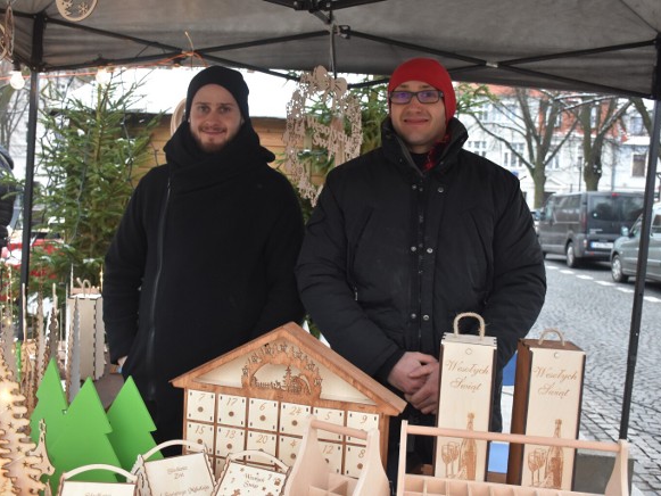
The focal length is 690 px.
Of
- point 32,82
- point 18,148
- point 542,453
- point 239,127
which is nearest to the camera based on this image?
point 542,453

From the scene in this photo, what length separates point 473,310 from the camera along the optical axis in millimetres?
1650

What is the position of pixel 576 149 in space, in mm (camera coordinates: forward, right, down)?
(36466, 12904, -5169)

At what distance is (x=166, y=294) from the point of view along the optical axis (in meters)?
1.83

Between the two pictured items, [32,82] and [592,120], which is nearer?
[32,82]

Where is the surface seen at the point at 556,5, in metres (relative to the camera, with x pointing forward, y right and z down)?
(2.49, 0.81, -0.87)

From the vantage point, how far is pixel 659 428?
490 centimetres

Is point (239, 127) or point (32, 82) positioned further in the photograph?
point (32, 82)

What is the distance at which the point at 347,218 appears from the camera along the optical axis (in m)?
1.70

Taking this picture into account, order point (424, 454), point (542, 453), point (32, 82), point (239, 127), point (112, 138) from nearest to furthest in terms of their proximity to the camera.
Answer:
point (542, 453), point (424, 454), point (239, 127), point (32, 82), point (112, 138)

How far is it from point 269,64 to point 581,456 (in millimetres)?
2280

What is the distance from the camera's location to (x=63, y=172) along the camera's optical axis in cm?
497

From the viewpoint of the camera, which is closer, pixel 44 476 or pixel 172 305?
pixel 44 476

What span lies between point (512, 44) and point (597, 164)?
20.2m

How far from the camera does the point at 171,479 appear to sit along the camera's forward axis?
3.68 feet

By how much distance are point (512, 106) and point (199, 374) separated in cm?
2723

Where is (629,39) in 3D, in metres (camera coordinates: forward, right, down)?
(2.71, 1.17, -0.81)

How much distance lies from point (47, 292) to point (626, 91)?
12.5 feet

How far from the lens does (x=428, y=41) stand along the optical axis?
297 centimetres

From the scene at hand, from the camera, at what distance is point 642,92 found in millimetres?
2949

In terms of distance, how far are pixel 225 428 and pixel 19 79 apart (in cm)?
302

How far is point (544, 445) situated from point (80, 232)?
4.42 metres

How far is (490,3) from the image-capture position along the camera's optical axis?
99.4 inches
